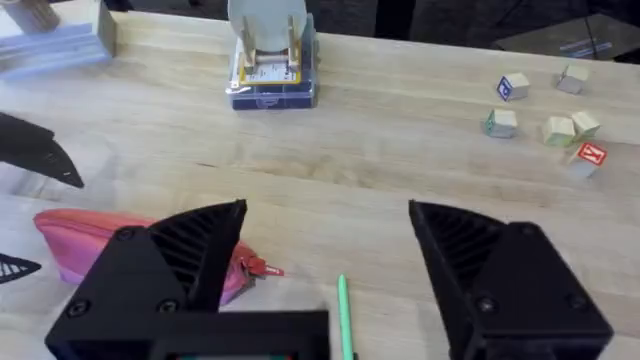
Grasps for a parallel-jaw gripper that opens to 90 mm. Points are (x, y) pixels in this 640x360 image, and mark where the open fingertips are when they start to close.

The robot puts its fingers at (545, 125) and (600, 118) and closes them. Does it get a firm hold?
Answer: No

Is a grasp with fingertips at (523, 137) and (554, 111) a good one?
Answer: No

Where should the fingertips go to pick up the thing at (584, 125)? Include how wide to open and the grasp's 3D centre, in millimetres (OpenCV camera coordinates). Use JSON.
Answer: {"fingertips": [[540, 144], [596, 135]], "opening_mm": 87, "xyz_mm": [351, -51, 525]}

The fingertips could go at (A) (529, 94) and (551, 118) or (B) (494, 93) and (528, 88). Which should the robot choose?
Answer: B

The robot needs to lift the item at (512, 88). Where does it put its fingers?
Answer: [[484, 87], [539, 92]]

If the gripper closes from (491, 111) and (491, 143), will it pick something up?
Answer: Yes

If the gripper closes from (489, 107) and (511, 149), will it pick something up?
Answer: Yes

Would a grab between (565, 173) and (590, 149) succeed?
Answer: Yes

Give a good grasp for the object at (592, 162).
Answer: [[563, 153], [600, 173]]

